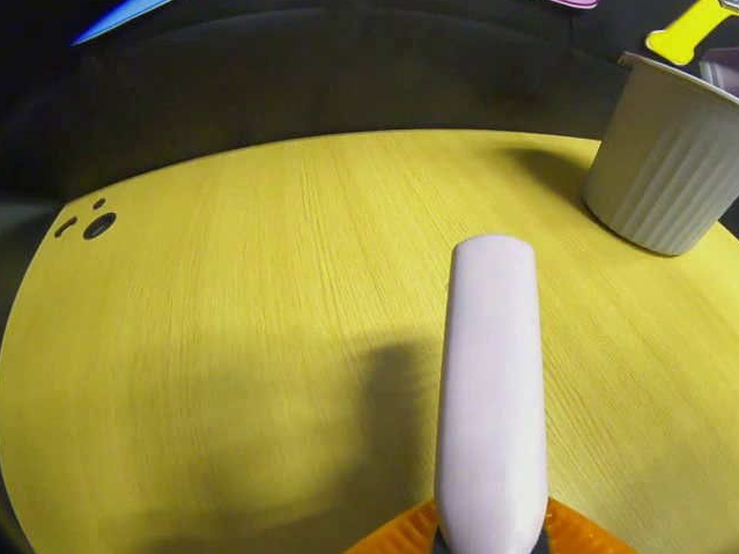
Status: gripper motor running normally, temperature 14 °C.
> Who's closer to the camera, the ribbed white garbage bin seen at (678, 157) or the spot seen at (490, 394)? Format: JSON
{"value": "spot seen at (490, 394)"}
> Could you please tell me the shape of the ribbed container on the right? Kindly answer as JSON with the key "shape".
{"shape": "round, tapering towards the base"}
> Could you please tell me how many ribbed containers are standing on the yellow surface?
Just one.
> Hey, which is nearer the camera, the yellow wooden desktop seen at (233, 302) or point (500, 333)? Format: JSON
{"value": "point (500, 333)"}
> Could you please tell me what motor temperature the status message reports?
The reported motor temperature is 14 °C.
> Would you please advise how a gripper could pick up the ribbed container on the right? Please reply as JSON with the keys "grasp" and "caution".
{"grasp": "hold it gently by the rim or around the sides", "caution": "keep it upright and avoid squeezing the wall too hard"}
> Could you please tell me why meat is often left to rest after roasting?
Resting lets the juices settle back through the meat, so less is lost when it is carved.
